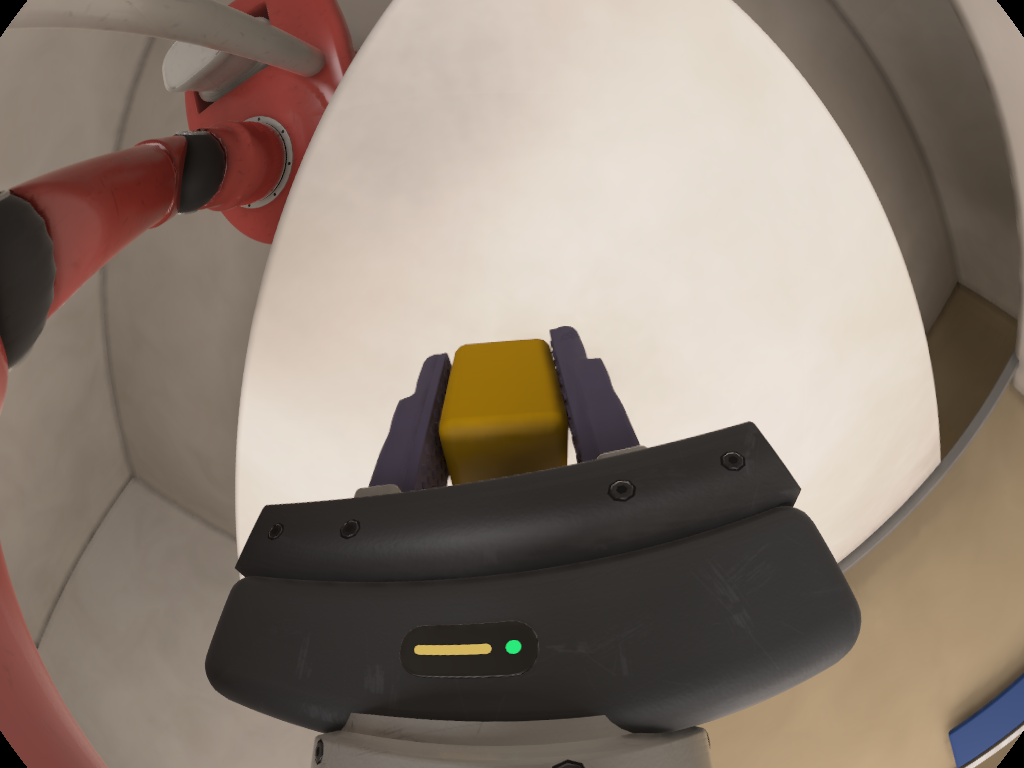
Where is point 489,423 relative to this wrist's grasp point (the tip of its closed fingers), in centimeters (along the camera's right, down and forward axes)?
(-0.3, 2.0, -5.0)

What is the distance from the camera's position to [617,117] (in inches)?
9.10

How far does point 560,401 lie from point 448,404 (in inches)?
1.32

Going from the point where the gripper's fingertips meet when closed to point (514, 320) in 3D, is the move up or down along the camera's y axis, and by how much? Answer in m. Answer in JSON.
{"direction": "up", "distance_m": 0.047}

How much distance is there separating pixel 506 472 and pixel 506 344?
5.2 centimetres

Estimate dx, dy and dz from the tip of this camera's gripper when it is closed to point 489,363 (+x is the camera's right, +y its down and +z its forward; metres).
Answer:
(-0.004, 0.002, -0.023)

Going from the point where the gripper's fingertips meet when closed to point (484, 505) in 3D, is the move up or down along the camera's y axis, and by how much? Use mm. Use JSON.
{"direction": "down", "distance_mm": 30}

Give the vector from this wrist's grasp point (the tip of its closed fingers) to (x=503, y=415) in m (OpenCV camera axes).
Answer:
(0.001, 0.018, -0.049)

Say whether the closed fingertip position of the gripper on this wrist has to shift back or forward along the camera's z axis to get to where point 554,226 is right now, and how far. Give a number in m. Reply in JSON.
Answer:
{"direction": "forward", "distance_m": 0.129}

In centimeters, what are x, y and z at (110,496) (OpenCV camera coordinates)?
(-256.3, 71.8, 129.3)

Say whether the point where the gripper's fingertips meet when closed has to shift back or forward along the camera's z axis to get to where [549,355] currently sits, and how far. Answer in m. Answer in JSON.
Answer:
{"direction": "back", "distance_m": 0.018}

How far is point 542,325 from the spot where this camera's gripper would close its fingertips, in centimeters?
18.5

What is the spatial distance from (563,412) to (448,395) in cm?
3.6

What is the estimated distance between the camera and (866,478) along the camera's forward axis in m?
0.52

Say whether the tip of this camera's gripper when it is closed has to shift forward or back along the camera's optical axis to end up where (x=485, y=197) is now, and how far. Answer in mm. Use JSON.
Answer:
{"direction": "forward", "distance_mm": 115}

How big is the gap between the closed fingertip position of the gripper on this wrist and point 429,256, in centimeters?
18.1

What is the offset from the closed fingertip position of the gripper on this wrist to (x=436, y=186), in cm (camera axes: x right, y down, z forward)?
(-5.6, -14.5, 10.8)

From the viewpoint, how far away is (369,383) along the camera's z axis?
1.171 feet

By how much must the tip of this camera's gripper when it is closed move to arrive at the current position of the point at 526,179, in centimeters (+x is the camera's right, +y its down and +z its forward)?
(1.5, -15.0, 10.8)

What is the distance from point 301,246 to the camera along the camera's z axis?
0.28m
